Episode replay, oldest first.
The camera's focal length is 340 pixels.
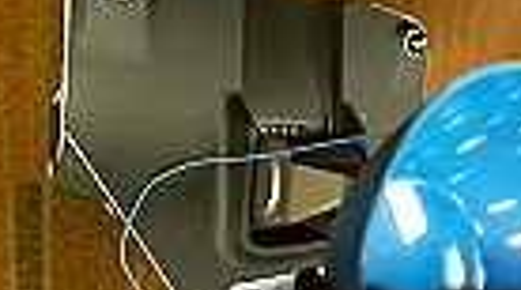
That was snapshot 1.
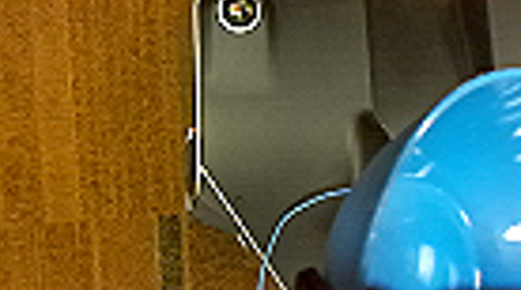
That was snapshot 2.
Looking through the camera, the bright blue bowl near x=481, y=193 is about 6.8 inches away.
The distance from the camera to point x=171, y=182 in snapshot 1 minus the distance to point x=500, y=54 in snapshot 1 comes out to -33.9 inches.
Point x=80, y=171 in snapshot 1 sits 16.4 inches from the camera.
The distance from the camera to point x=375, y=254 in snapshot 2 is 6.4 inches.
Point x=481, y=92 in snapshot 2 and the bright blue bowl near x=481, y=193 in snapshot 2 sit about 2.4 inches from each other.
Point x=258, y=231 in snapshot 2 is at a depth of 16.7 inches.
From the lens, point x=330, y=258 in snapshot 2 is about 5.6 inches away.
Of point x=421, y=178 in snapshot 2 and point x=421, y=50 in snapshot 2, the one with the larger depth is point x=421, y=50 in snapshot 2.
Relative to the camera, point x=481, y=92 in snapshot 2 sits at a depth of 5.4 inches.
